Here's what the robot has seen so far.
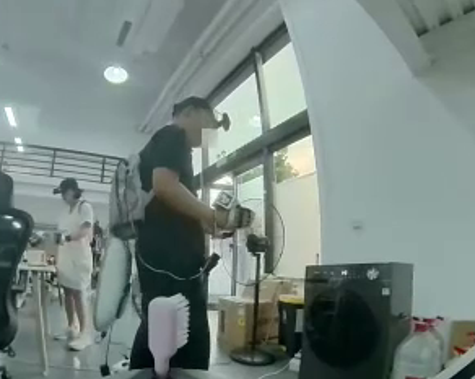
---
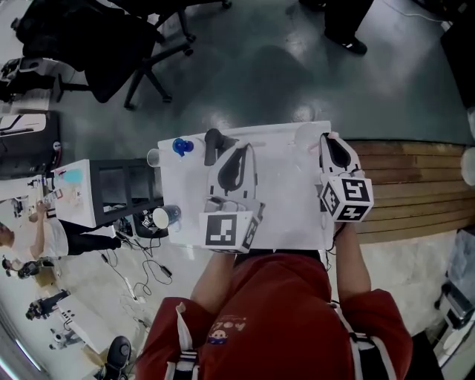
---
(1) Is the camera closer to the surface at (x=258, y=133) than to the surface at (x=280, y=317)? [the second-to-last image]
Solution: no
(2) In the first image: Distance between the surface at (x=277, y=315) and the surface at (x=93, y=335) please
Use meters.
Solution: 1.92 metres
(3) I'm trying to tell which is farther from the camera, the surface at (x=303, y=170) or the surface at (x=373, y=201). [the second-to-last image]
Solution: the surface at (x=303, y=170)
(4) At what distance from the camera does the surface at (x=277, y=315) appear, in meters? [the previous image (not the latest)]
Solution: 2.37 metres
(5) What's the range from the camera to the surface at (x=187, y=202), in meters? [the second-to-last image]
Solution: 0.94 metres
